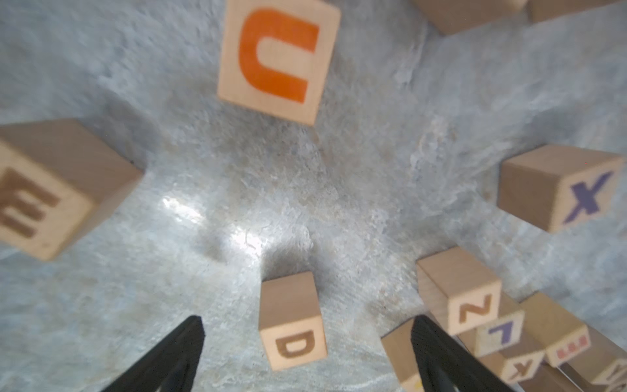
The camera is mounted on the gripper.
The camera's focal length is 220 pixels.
Looking at this photo, which side of the plain wooden cube at [558, 183] holds the brown-lettered block at [66, 178], left or right? Left
For the brown-lettered block at [66, 178] to switch to the other side of the gripper, must it move right or left in the camera's view? Right
Suppose the image were accidentally flipped top-to-bottom. On which side of centre would the plain wooden cube at [558, 183] then be, right or left? Right
A rope from the camera is just long enough to reach the plain wooden cube at [558, 183]. Would it reach the light-wood letter block at [279, 34] too? Yes
Which of the brown-lettered block at [66, 178] or the light-wood letter block at [279, 34] survives longer if the picture is cropped upward from its bottom? The light-wood letter block
